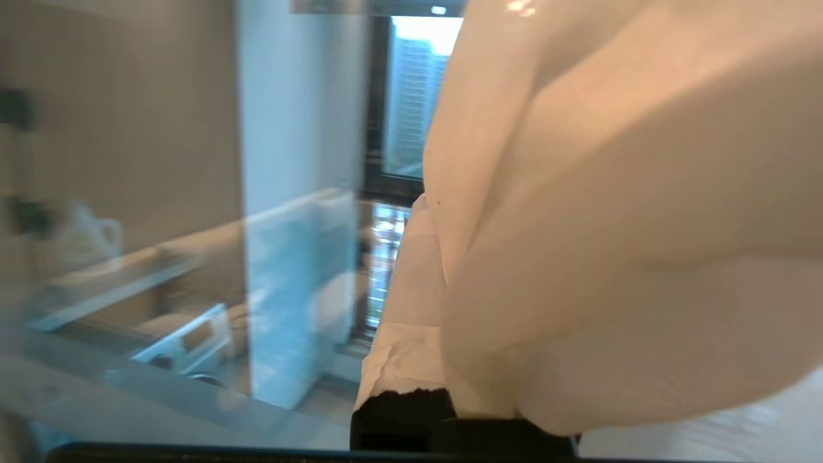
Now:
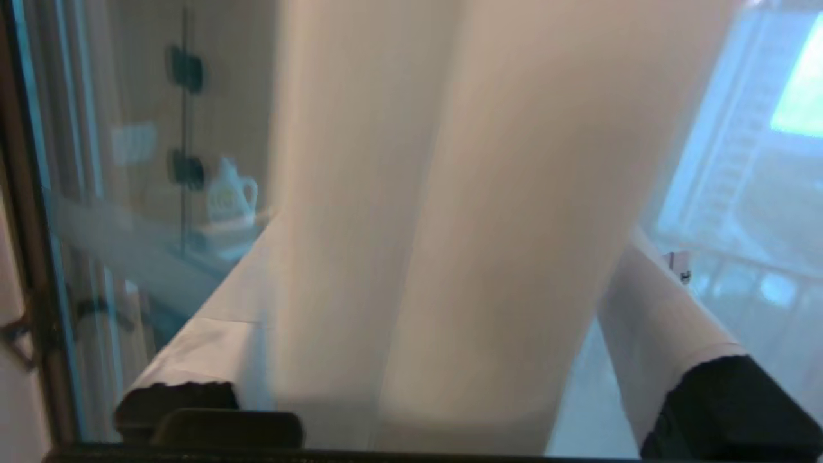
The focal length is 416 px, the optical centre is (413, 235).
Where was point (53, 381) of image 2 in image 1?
out of view
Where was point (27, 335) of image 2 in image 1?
out of view
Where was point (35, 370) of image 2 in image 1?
out of view
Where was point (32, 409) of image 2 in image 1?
out of view
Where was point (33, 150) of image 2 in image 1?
out of view
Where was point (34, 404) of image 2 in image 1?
out of view
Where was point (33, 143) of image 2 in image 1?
out of view
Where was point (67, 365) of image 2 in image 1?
out of view
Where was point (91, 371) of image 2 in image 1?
out of view
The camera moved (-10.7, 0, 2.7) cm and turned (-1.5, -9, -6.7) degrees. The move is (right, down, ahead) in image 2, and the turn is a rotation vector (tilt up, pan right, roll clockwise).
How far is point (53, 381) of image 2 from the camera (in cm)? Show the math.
Same point in image 1: out of view, so can't triangulate
Estimated depth: about 70.8 cm
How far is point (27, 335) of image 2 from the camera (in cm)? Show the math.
Same point in image 1: out of view, so can't triangulate
Estimated depth: about 72.4 cm
